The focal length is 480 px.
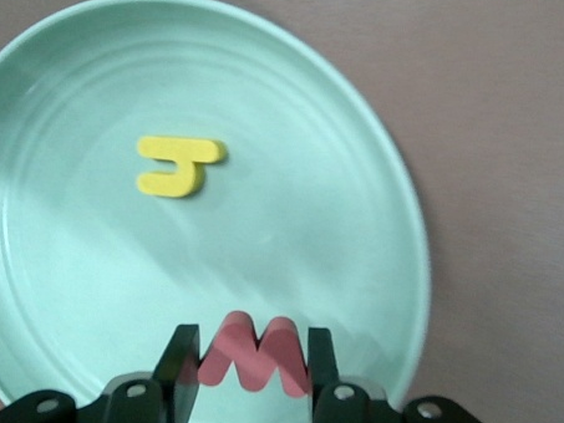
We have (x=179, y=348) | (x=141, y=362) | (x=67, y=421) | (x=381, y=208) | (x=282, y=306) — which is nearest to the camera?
(x=67, y=421)

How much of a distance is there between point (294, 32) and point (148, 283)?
12.1 cm

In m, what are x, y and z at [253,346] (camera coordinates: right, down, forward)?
(-0.009, 0.040, 0.148)

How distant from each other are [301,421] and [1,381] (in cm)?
13.2

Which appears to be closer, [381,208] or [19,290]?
[381,208]

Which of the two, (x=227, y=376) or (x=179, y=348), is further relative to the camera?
(x=227, y=376)

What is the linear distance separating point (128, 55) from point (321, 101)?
3.10 inches

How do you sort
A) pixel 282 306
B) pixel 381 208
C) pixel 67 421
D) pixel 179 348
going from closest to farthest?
pixel 67 421, pixel 179 348, pixel 381 208, pixel 282 306

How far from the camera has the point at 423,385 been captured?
0.647 ft

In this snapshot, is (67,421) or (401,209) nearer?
(67,421)

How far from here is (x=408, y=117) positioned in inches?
6.92

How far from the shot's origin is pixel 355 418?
0.110m

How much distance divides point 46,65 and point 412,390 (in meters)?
0.195

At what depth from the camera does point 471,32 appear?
0.165 metres

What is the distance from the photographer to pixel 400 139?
17.8cm

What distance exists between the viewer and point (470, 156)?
17.4cm

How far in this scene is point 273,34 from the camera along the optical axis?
0.498 ft

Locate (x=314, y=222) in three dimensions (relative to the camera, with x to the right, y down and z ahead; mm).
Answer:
(12, 4, 187)

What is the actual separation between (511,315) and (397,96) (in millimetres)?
93

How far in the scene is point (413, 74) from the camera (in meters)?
0.172

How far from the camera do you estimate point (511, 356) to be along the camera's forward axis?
18.7cm

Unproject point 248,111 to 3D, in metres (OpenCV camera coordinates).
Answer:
(-0.013, -0.038, 0.183)

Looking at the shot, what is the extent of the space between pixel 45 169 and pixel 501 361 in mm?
203
